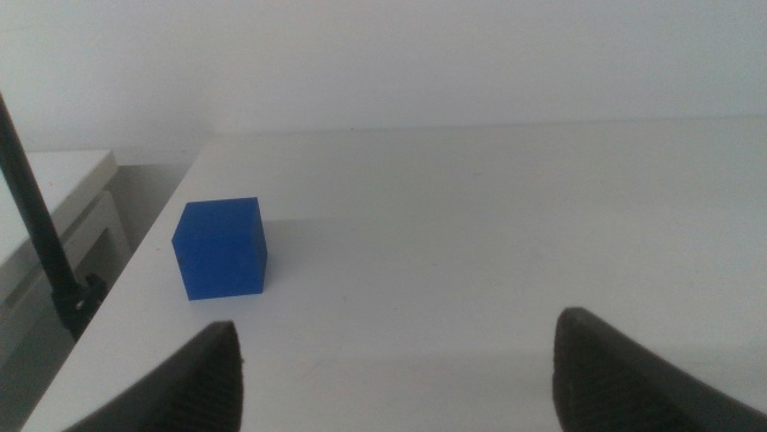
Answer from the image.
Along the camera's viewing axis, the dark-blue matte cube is 14.2 inches out.
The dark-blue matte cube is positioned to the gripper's left.
